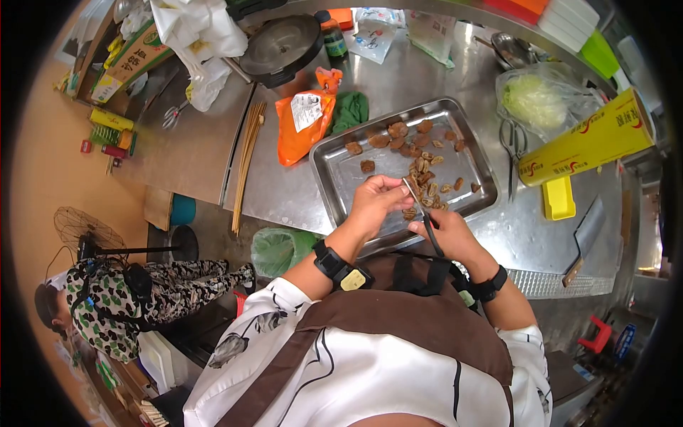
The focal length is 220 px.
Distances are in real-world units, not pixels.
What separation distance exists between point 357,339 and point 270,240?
109.8cm

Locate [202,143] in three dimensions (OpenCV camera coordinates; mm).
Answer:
(-510, -228, 652)

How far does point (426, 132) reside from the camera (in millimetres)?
480

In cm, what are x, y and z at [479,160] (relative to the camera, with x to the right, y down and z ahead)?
(31.6, -10.6, 43.2)

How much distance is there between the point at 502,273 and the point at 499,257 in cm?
20.5

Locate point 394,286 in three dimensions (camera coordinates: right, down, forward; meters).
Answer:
(0.073, 0.113, 0.289)

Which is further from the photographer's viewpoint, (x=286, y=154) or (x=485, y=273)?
(x=286, y=154)

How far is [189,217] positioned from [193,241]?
289mm

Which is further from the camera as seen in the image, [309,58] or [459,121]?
[459,121]

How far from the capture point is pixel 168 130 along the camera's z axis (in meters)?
0.72

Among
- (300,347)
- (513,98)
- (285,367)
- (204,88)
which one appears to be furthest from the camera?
(204,88)

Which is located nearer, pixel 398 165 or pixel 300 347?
pixel 300 347

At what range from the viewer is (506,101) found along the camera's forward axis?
39.4 centimetres

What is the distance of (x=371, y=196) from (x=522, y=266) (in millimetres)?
468

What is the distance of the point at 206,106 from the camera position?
627mm

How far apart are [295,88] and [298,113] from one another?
108 mm

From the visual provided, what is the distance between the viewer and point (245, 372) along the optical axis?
14.1 centimetres

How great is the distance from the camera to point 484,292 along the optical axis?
285 millimetres

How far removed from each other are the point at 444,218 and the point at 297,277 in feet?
0.83

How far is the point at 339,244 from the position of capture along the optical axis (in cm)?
32.9

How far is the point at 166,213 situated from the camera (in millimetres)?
1208

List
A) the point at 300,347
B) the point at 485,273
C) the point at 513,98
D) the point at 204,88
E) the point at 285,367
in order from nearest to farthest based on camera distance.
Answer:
the point at 285,367, the point at 300,347, the point at 485,273, the point at 513,98, the point at 204,88

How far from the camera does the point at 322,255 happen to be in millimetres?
329
